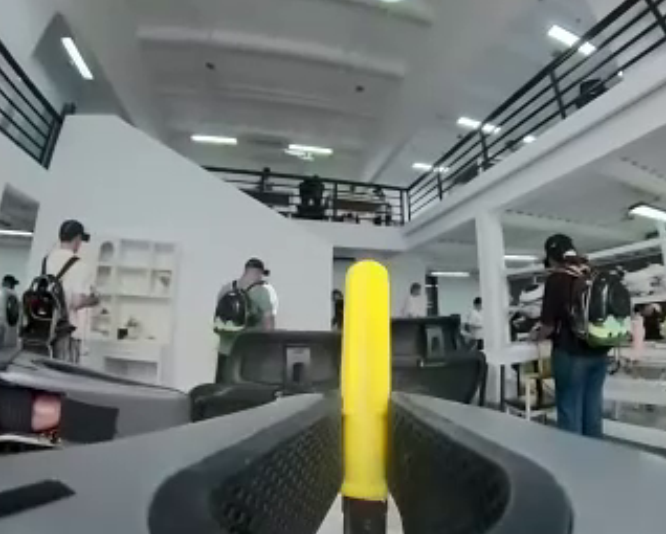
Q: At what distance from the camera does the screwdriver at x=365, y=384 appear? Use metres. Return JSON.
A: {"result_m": 0.11}
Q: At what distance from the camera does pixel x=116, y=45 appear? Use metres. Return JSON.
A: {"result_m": 3.98}
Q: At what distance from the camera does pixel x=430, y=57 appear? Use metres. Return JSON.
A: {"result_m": 4.46}
